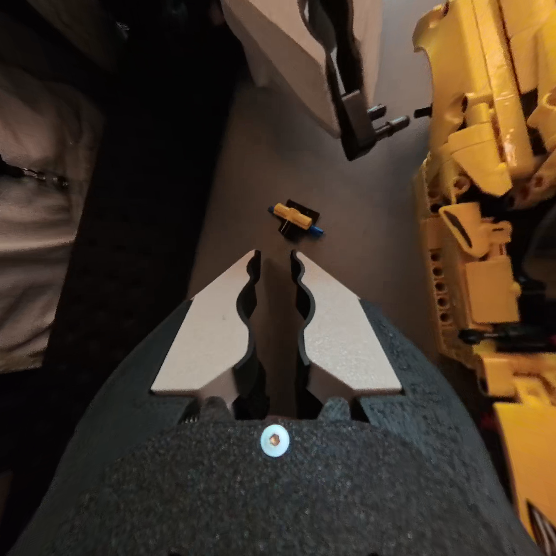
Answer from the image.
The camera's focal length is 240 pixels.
What's the z-distance of the spot at (214, 356) from the camera?
=> 2.8 in
What's the length of the vector from the spot at (12, 482) to the spot at (547, 141)?
=> 13.6 in
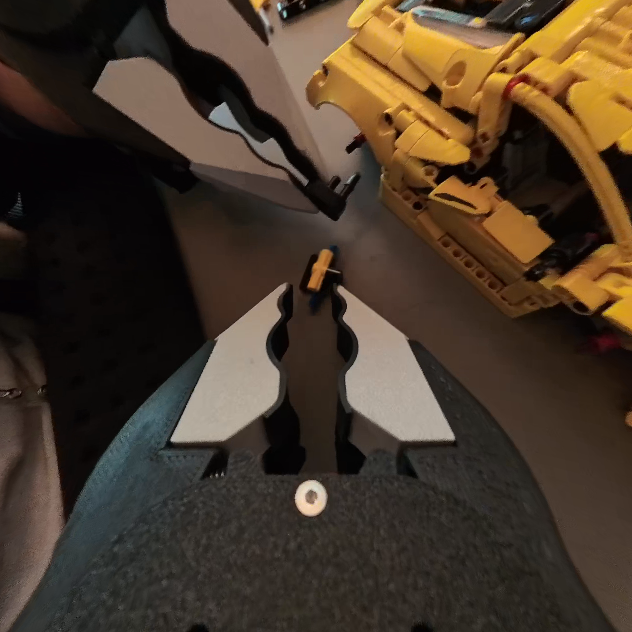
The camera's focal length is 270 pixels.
What's the z-distance of the spot at (102, 133) from the camera?
=> 4.2 in
What's the length of the vector from the spot at (525, 68) to the spot at (612, 98)?
=> 1.1 in
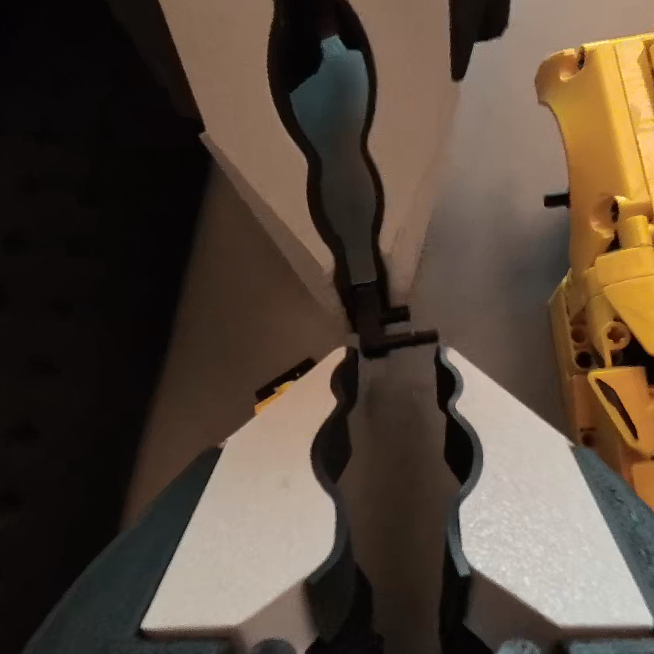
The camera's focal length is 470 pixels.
What's the z-distance of the spot at (497, 285) from the camera?
=> 6.5 in
What's the length of the vector from the spot at (264, 363) to the spot at (537, 15)?
=> 6.9 in
